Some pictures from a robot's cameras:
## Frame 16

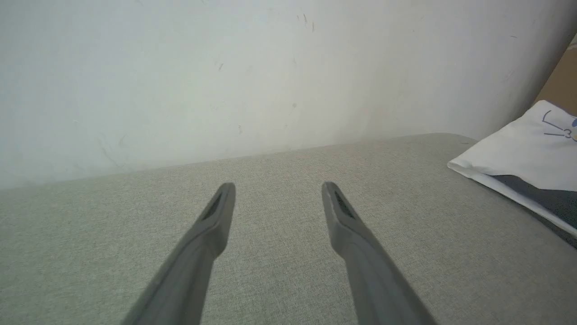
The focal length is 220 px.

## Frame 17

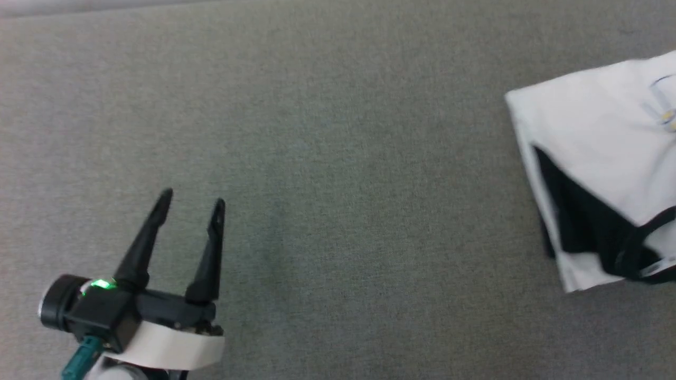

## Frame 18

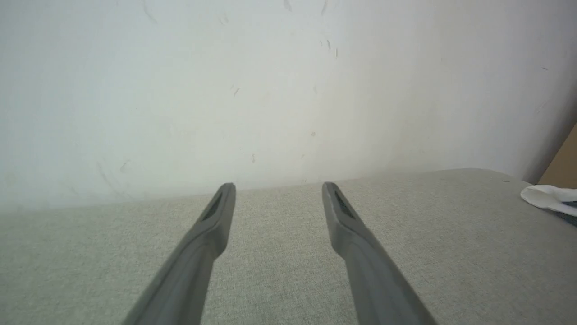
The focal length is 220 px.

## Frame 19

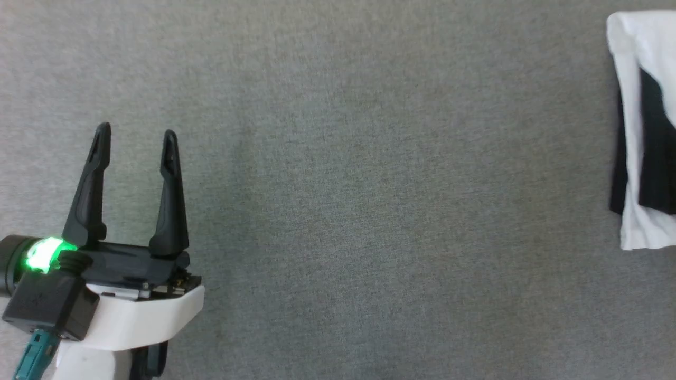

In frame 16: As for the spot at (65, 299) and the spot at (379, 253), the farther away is the spot at (65, 299).
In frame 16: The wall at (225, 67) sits 40 cm from the camera.
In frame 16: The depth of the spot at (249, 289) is 17 cm.
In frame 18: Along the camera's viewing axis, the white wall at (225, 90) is 36 cm out.
